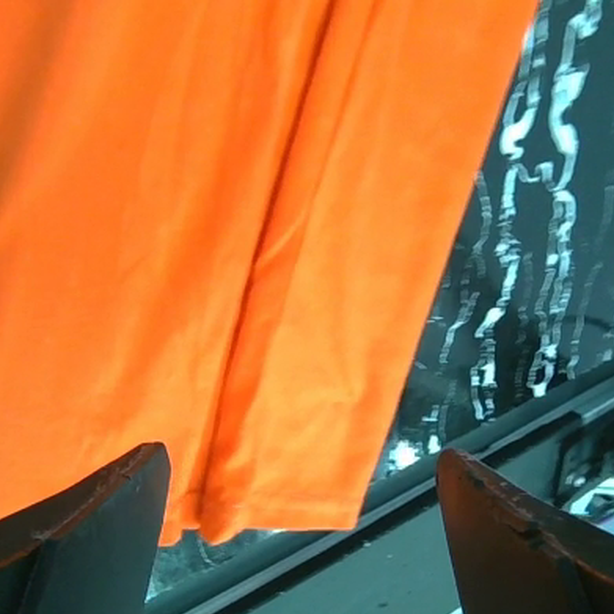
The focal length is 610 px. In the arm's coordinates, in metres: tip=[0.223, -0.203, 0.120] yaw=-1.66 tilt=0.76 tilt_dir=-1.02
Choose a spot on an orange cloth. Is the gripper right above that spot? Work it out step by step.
Orange cloth: at (193, 204)
Spot straight below the gripper: (129, 333)
Error right in the image ≈ 0.028 m
Error up in the image ≈ 0.045 m
Image right, in the arm's axes = (cos(yaw), sin(yaw)) = (cos(-1.66), sin(-1.66)) = (-0.089, -0.996)
Image up, in the arm's axes = (-sin(yaw), cos(yaw)) = (0.996, -0.089)
Move = error right * image right + error up * image up = 0.028 * (-0.089, -0.996) + 0.045 * (0.996, -0.089) = (0.042, -0.032) m
New position = tip + move = (0.223, -0.203) + (0.042, -0.032) = (0.265, -0.235) m
Length of the move = sqrt(0.042^2 + (-0.032)^2) = 0.053 m
Lined up (within 0.02 m)? 0.053 >= 0.02, so no
